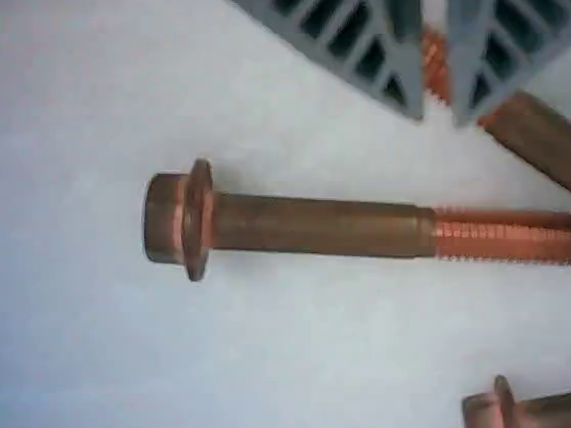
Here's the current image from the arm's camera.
If I'm looking through this camera, how far away is the spot at pixel (x=360, y=360)? 172 mm
The spot at pixel (x=254, y=130) — depth? 195 mm
Tell me the distance from the viewpoint to the spot at pixel (x=99, y=223). 182 mm
So how far away from us is the spot at pixel (x=437, y=280) in this picture? 183 mm
Along the viewing direction, how far away is the spot at pixel (x=52, y=239)? 179 mm
How far off is the spot at pixel (x=324, y=283) from whoever took this picture? 180 mm
Depth estimate for the spot at pixel (x=483, y=278), please. 185 mm
If I drew a straight line from the spot at pixel (x=324, y=283) to the spot at pixel (x=254, y=130), how long would it be? 70 mm
